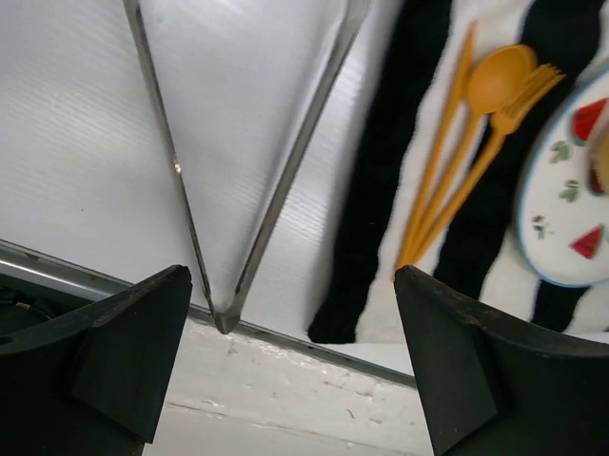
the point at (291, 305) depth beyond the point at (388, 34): 2.8 in
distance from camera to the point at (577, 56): 9.7 in
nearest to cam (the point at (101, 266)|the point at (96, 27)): the point at (96, 27)
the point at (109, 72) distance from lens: 7.9 in
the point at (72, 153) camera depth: 8.5 in
